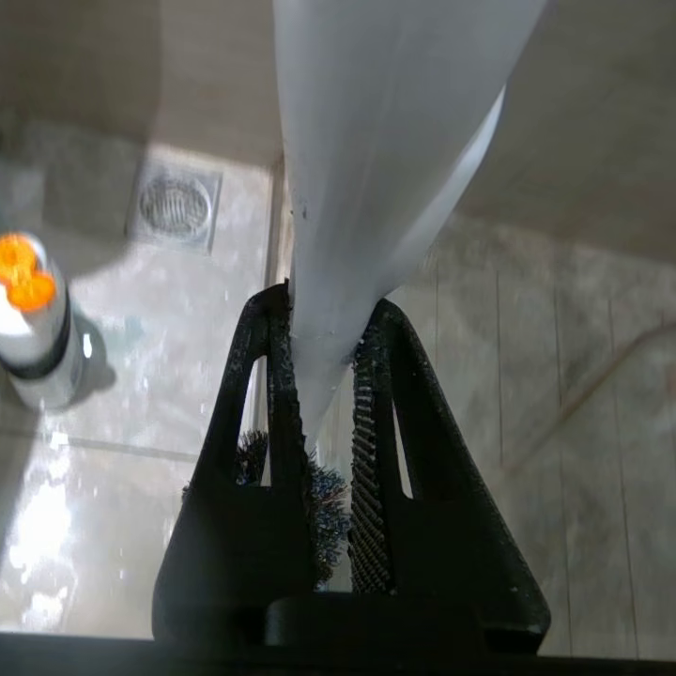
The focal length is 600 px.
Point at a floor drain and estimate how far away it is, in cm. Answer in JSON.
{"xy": [172, 214], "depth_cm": 70.7}
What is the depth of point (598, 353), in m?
0.761
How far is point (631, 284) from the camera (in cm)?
81.2
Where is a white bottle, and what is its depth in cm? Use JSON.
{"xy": [22, 299], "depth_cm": 36.9}
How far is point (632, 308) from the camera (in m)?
0.797
